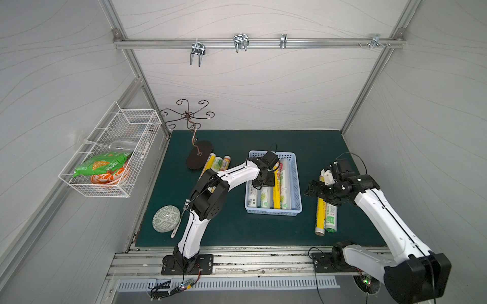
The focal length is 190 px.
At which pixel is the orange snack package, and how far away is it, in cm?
(109, 177), 63.3 cm
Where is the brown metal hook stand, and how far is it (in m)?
(196, 159), 1.076 m
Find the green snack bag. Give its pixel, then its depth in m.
(108, 162), 0.555 m
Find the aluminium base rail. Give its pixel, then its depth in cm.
(225, 265), 75.7 cm
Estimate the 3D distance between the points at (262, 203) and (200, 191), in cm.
40.1
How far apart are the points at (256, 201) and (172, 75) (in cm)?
76.5
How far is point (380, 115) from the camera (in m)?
0.934
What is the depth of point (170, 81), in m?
0.986
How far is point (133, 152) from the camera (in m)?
0.623
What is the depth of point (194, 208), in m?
0.574
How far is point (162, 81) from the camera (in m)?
0.981
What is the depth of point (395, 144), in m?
0.842
